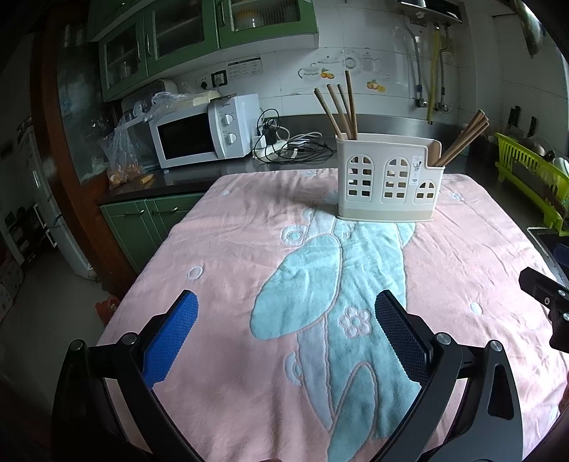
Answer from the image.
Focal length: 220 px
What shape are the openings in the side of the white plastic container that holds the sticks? Arched, like small windows
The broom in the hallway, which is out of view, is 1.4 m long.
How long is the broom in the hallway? The broom in the hallway is 1.4 m long.
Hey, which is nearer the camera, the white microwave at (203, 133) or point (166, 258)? point (166, 258)
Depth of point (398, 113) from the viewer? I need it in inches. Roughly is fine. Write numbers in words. thirty-five inches
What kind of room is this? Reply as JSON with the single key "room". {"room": "kitchen"}
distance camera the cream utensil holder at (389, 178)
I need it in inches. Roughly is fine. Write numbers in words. twelve inches
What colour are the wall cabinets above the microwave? Green
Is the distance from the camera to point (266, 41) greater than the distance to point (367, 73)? nope
